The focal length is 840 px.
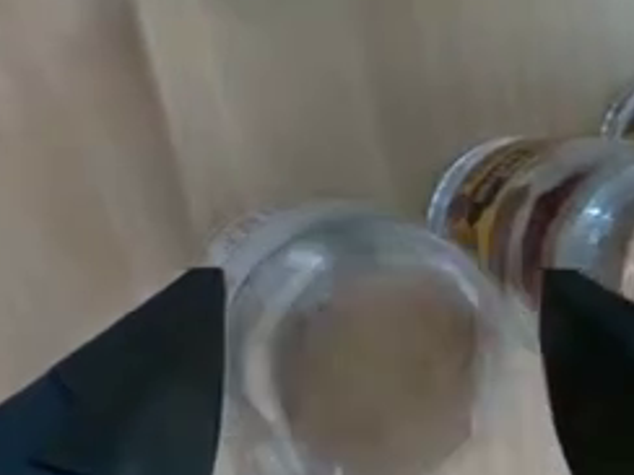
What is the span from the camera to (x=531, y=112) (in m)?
0.175

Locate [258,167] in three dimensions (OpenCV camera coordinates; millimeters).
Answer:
(-11, -14, 161)

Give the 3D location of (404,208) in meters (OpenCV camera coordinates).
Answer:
(0.018, -0.006, 0.170)

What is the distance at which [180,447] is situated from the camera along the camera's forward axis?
83 mm

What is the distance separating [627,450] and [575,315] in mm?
15

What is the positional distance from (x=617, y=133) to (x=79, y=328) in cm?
12.9

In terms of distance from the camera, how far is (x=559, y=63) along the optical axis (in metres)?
0.176

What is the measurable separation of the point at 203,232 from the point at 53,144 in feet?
0.182

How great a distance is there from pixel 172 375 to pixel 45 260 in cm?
12.7

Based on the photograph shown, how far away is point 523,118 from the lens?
17.5 cm

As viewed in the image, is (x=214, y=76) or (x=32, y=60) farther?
(x=32, y=60)

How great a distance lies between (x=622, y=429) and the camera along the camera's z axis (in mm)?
85

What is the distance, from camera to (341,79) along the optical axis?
163 mm

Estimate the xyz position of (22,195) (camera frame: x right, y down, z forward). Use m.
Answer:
(-0.068, -0.010, 0.193)

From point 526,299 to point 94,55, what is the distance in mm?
115

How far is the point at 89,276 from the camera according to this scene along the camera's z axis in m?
0.200

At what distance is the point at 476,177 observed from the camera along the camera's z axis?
160mm

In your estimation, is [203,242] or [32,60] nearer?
[203,242]

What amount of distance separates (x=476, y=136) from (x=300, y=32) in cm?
4.3

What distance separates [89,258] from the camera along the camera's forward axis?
199 millimetres
